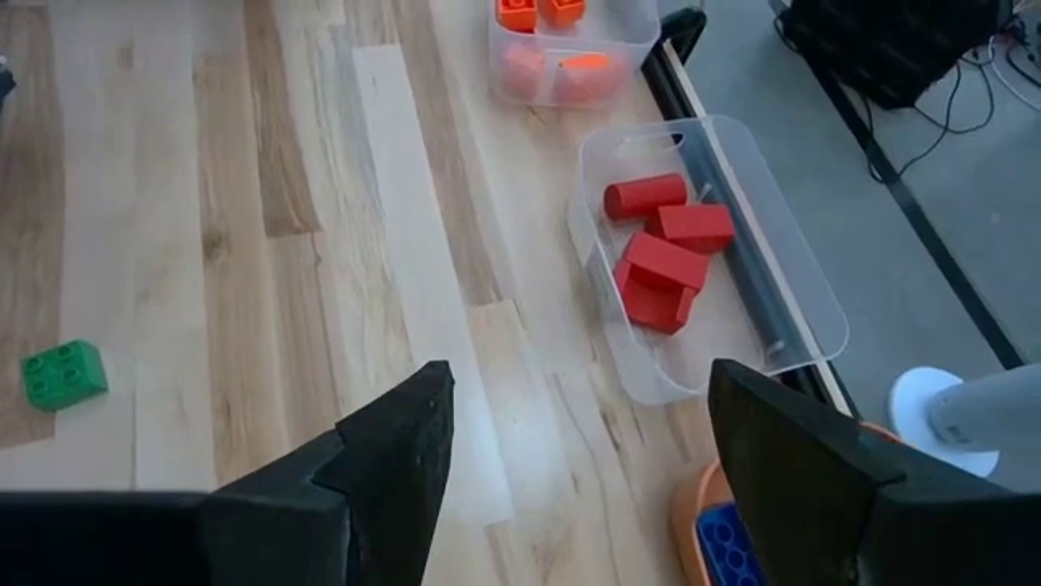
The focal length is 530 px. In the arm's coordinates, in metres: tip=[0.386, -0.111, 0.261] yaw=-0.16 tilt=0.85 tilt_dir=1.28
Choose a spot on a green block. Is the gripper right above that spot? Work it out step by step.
Green block: at (62, 373)
Spot straight below the gripper: (483, 510)
Gap right in the picture ~ -0.257 m
Gap up in the picture ~ 0.068 m
Picture right, in the arm's axes = (cos(yaw), sin(yaw)) = (cos(-0.16), sin(-0.16)) = (0.987, -0.159)
Picture up, in the arm's axes = (-sin(yaw), cos(yaw)) = (0.159, 0.987)
Move = gap right * picture right + gap up * picture up = -0.257 * (0.987, -0.159) + 0.068 * (0.159, 0.987) = (-0.243, 0.108) m
Target = tip + move = (0.386, -0.111) + (-0.243, 0.108) = (0.143, -0.003) m
Distance to move = sqrt((-0.243)**2 + 0.108**2) = 0.266 m
Lined up (within 0.02 m)? 0.266 >= 0.02, so no
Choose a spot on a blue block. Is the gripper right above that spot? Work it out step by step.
Blue block: at (732, 564)
Spot straight below the gripper: (483, 510)
Gap right in the picture ~ 0.157 m
Gap up in the picture ~ -0.031 m
Picture right, in the arm's axes = (cos(yaw), sin(yaw)) = (cos(-0.16), sin(-0.16)) = (0.987, -0.159)
Picture up, in the arm's axes = (-sin(yaw), cos(yaw)) = (0.159, 0.987)
Move = gap right * picture right + gap up * picture up = 0.157 * (0.987, -0.159) + (-0.031) * (0.159, 0.987) = (0.150, -0.056) m
Target = tip + move = (0.386, -0.111) + (0.150, -0.056) = (0.536, -0.167) m
Distance to move = sqrt(0.150**2 + (-0.056)**2) = 0.160 m
Lined up (within 0.02 m)? 0.160 >= 0.02, so no
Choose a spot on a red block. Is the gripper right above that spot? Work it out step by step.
Red block: at (695, 227)
Spot straight below the gripper: (483, 510)
Gap right in the picture ~ 0.155 m
Gap up in the picture ~ 0.205 m
Picture right, in the arm's axes = (cos(yaw), sin(yaw)) = (cos(-0.16), sin(-0.16)) = (0.987, -0.159)
Picture up, in the arm's axes = (-sin(yaw), cos(yaw)) = (0.159, 0.987)
Move = gap right * picture right + gap up * picture up = 0.155 * (0.987, -0.159) + 0.205 * (0.159, 0.987) = (0.186, 0.178) m
Target = tip + move = (0.386, -0.111) + (0.186, 0.178) = (0.572, 0.067) m
Distance to move = sqrt(0.186**2 + 0.178**2) = 0.257 m
Lined up (within 0.02 m)? 0.257 >= 0.02, so no
